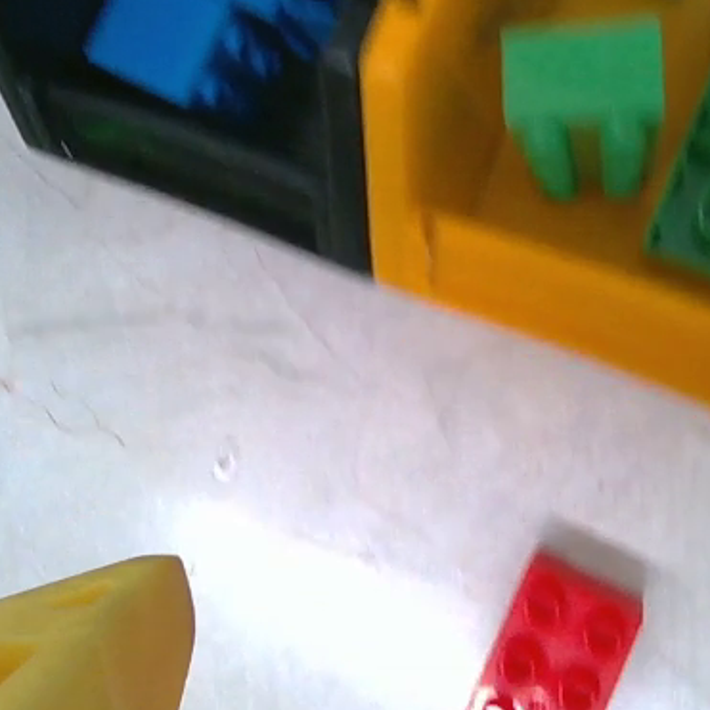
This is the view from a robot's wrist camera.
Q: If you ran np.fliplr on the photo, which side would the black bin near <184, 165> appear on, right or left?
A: Right.
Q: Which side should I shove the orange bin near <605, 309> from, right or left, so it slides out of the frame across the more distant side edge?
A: Right.
